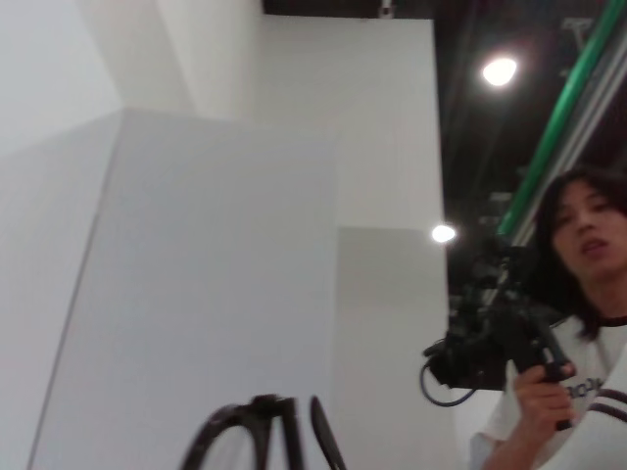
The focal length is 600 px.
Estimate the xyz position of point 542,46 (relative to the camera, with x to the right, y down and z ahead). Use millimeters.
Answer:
(1348, -1099, 3454)

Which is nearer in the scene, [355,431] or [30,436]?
[30,436]

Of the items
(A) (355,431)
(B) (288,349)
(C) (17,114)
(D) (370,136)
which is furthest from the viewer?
(D) (370,136)

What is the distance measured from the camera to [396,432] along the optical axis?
168.4 cm

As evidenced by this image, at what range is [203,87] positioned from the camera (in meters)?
1.656

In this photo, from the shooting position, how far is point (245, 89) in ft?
7.094

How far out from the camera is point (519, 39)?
345.7 cm

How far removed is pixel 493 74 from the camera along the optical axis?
328.1 centimetres

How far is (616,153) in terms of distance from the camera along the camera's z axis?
3.300 m

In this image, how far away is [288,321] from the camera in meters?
0.911

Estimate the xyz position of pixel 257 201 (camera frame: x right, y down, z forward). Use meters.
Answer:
(-0.085, -0.063, 1.016)

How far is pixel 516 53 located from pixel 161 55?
276.6cm

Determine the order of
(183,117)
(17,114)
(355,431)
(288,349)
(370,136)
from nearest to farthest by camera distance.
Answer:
(17,114)
(288,349)
(183,117)
(355,431)
(370,136)

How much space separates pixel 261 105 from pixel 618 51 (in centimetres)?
171.3

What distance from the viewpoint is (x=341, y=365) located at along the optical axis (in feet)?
5.836

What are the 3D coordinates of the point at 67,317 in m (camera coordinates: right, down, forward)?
(-0.350, 0.117, 0.878)

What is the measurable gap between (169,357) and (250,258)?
201mm

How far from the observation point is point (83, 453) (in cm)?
78.9

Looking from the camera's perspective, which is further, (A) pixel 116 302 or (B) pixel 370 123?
(B) pixel 370 123

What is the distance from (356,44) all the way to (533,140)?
2040 millimetres

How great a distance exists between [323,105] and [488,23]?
5.380 feet

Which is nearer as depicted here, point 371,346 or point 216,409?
point 216,409

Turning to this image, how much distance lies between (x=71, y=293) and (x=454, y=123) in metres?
3.511
